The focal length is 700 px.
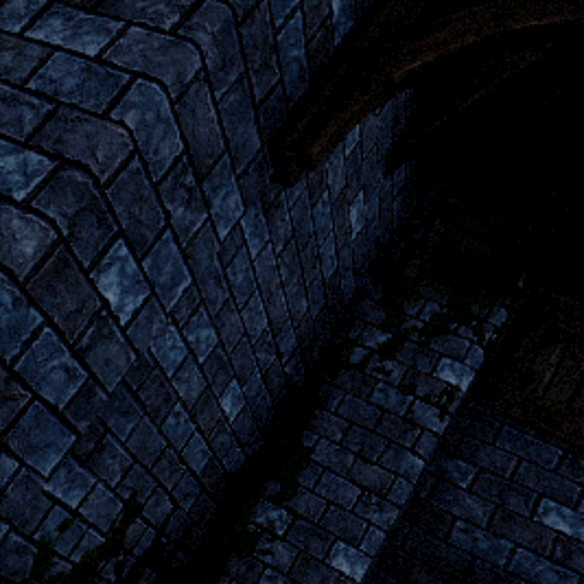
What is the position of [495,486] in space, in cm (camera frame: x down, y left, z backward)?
(133, -138, -461)

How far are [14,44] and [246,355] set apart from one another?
2.15m

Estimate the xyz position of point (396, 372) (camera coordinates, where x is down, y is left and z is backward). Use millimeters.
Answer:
(592, -733, -4885)

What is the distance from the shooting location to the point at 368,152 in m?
4.61

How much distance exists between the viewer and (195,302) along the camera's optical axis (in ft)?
11.1

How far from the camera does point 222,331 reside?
3735 millimetres

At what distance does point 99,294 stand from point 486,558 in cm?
329

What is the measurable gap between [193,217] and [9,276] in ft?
2.72

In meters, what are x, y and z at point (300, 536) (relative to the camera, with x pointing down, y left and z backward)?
(1.58, -0.06, -4.30)

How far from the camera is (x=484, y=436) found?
483 centimetres

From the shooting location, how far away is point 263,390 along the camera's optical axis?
14.9ft

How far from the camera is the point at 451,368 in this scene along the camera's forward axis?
4.85 meters

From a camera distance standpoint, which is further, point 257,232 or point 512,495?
point 512,495

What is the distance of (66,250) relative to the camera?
6.78ft

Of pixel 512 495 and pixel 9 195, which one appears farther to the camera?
pixel 512 495

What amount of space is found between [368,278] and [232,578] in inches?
99.3

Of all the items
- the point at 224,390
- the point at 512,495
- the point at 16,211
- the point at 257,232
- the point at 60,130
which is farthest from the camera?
the point at 512,495

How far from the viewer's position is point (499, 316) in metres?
5.05

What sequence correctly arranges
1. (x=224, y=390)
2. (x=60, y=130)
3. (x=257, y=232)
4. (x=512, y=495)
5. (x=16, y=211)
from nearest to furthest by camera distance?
(x=16, y=211) < (x=60, y=130) < (x=257, y=232) < (x=224, y=390) < (x=512, y=495)

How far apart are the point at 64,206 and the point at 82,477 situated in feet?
4.99

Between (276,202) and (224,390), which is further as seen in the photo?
(224,390)

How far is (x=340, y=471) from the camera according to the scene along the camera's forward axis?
14.8ft

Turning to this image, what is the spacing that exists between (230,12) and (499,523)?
355 cm
